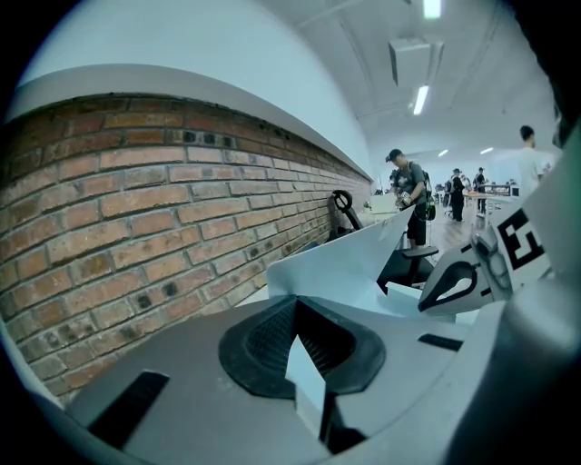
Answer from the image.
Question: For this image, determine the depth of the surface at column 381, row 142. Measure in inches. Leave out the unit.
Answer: 117.0

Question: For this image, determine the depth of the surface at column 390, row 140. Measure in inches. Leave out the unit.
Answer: 111.9

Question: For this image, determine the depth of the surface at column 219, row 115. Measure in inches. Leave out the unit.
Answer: 14.2

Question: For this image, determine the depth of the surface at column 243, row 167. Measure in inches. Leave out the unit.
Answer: 17.9

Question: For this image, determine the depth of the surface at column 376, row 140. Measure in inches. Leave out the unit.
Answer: 118.0

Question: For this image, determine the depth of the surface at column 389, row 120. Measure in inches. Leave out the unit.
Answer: 96.9

